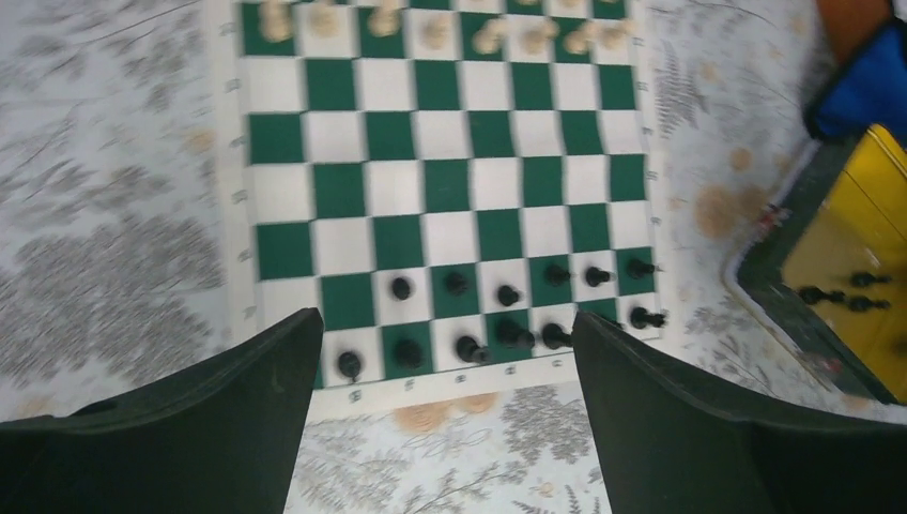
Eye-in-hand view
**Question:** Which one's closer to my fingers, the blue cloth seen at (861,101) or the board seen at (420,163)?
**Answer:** the board

